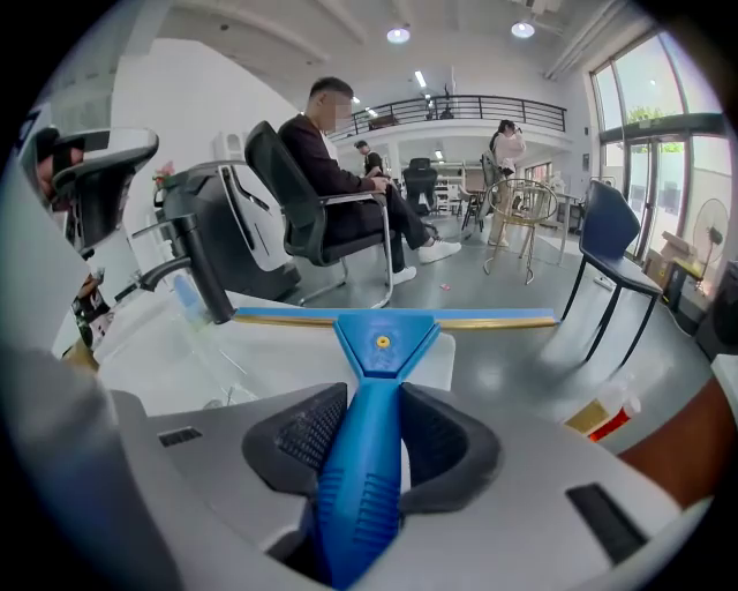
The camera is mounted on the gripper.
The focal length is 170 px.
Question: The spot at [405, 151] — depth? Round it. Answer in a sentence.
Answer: The depth is 4.7 meters.

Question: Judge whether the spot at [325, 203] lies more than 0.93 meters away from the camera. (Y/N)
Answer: N.

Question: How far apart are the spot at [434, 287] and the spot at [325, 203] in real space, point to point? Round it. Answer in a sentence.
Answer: That's roughly 1.0 meters.

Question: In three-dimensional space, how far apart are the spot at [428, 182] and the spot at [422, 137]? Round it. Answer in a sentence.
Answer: They're about 3.5 meters apart.

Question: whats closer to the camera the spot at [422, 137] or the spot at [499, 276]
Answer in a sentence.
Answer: That's the spot at [499, 276].

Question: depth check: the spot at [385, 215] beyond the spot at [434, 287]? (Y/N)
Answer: N.

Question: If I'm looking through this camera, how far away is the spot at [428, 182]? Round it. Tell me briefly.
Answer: 2.3 meters or so.

